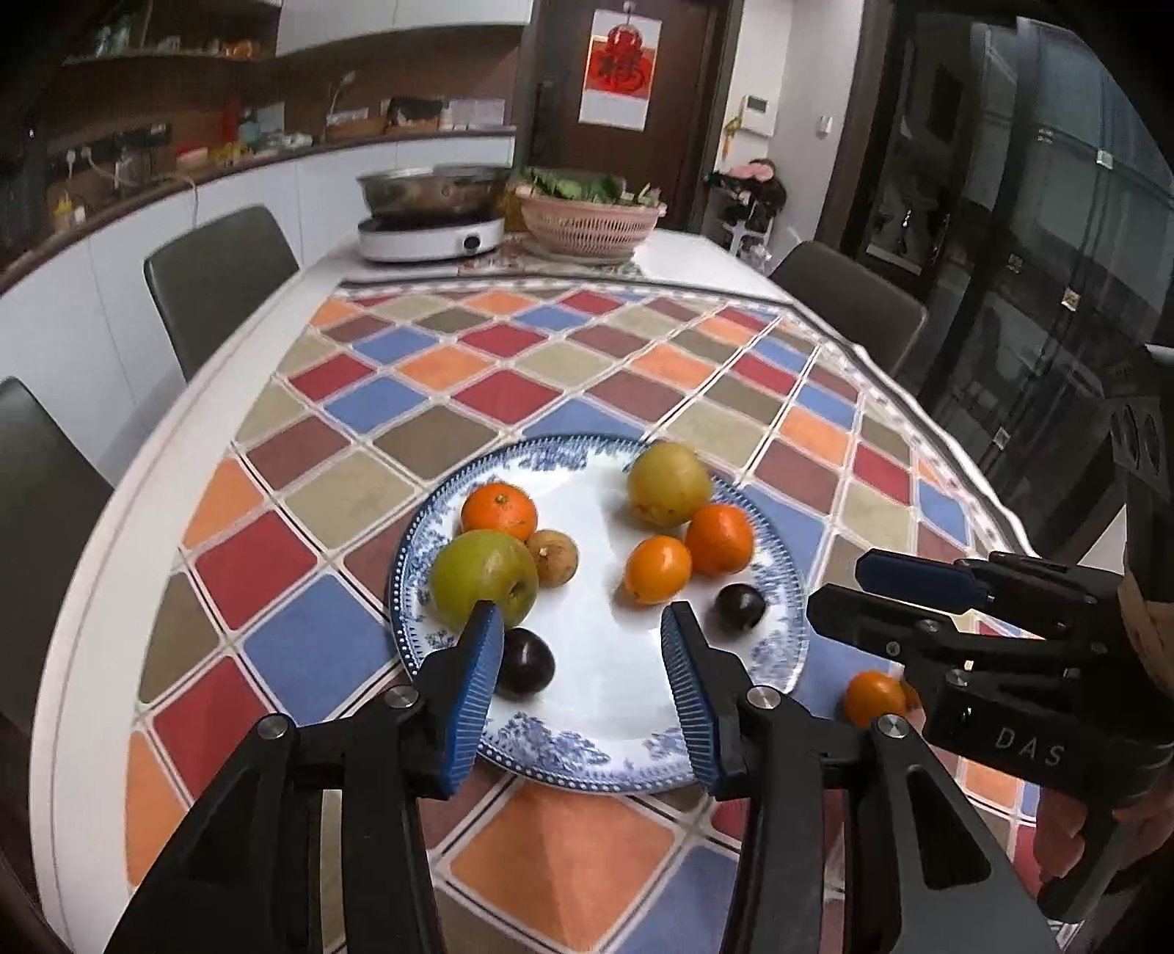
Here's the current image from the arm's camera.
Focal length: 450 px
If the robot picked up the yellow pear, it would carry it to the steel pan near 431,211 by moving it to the left in the frame.
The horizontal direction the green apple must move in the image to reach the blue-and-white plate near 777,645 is right.
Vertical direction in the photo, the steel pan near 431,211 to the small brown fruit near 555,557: down.
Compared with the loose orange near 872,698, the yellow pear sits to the left in the photo.
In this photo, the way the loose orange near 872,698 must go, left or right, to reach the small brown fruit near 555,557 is left.
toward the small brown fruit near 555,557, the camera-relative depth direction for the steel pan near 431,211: closer
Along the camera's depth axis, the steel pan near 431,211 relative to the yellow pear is farther.
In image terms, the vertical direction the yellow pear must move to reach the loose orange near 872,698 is down.
